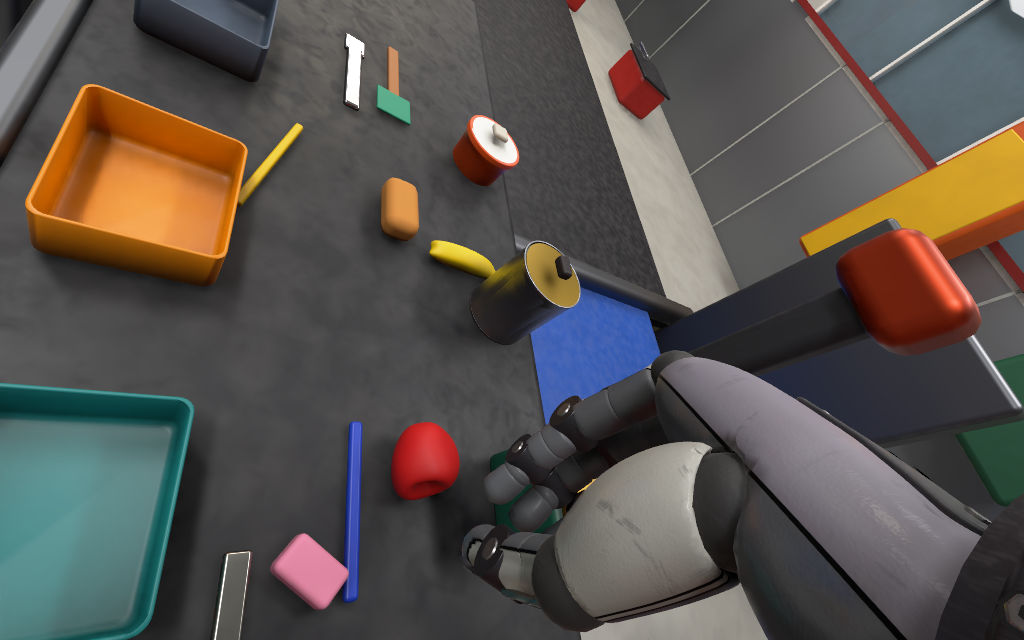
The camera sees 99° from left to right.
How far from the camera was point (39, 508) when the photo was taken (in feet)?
0.84

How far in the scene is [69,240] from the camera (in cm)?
30.0

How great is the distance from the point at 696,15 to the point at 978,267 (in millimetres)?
4559

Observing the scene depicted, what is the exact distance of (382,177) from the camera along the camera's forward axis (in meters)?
0.56

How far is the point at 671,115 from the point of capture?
579.6 centimetres

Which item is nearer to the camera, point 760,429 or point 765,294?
point 760,429

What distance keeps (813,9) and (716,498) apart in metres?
6.42

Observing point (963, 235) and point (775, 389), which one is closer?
point (775, 389)

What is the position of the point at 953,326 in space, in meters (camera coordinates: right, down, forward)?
(0.243, 0.004, 0.241)

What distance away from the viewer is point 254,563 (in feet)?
1.02

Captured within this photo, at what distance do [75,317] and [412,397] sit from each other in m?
0.26

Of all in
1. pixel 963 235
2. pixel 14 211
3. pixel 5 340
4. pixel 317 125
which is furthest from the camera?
pixel 963 235

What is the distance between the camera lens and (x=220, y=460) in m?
0.33

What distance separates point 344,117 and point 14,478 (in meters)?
0.48

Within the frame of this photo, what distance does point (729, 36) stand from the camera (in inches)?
211.11

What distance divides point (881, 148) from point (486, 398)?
502.9 centimetres

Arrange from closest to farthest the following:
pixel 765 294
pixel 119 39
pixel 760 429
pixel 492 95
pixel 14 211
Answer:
pixel 760 429
pixel 14 211
pixel 119 39
pixel 765 294
pixel 492 95

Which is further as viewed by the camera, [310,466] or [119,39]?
[119,39]

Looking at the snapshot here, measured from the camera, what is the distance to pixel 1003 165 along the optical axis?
283.3 cm

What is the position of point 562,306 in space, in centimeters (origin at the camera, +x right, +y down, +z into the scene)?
(5.8, -1.5, 50.0)

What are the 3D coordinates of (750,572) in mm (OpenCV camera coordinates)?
(33, 35, 60)

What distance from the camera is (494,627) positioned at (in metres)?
0.40

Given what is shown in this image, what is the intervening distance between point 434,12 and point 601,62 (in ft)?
16.17
